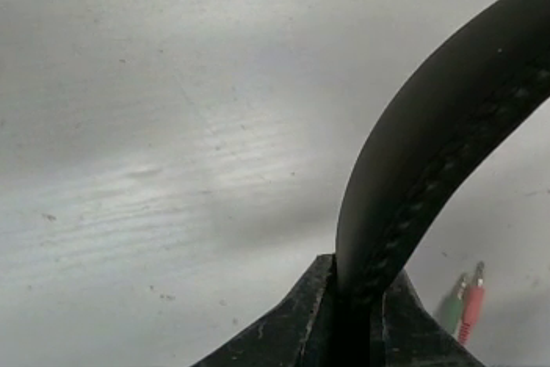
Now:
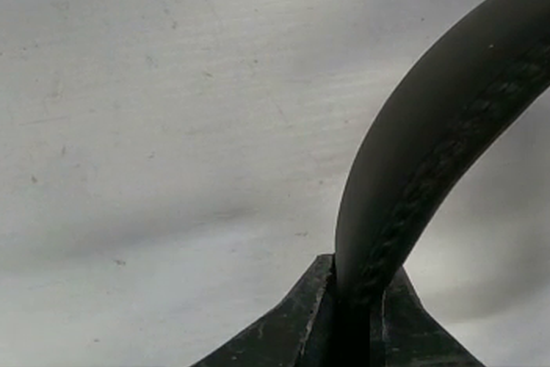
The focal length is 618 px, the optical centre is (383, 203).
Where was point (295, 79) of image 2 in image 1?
[194, 65]
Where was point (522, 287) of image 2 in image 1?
hidden
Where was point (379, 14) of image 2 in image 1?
[258, 15]
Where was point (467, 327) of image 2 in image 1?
hidden
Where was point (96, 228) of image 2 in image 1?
[30, 189]
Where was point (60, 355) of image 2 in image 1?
out of view
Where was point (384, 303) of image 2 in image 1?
on the gripper
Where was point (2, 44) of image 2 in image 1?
out of view
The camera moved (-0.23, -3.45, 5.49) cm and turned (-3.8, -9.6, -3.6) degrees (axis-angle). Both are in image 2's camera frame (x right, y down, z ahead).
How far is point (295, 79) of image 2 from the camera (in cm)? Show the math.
In image 1: (194, 65)
Lens distortion: small
With the camera's turn undone = (194, 65) rotated by (3.8, 9.6, 3.6) degrees = (310, 19)
Shift in y = 19 − 79 = -60 px
Pixels from centre = 19 − 203 = -184 px
Depth = (focal length × move down − pixels from centre × move ahead) ÷ shift = (618 × (-3.45) − (-184) × 5.49) ÷ (-60) = (-2132.1 − (-1010.16)) ÷ (-60) = -1121.94 ÷ (-60) = 18.7 cm
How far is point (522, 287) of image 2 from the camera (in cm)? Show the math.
In image 1: hidden, so can't triangulate
Depth ≈ 24.4 cm
